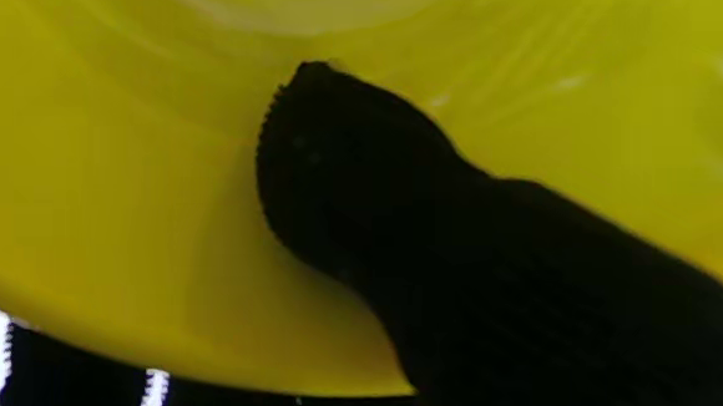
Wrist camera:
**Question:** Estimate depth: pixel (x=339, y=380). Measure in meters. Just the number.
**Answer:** 0.097

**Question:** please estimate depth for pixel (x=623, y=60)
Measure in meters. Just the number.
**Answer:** 0.147

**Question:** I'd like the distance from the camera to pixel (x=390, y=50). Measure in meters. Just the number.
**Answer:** 0.137

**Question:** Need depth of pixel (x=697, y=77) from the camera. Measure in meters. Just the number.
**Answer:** 0.148

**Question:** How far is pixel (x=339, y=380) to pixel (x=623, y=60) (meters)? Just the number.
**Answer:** 0.089

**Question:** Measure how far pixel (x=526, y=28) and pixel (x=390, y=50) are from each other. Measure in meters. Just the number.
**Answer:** 0.028

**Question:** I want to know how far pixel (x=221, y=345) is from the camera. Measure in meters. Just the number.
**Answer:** 0.093

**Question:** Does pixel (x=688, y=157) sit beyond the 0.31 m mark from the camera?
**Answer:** No

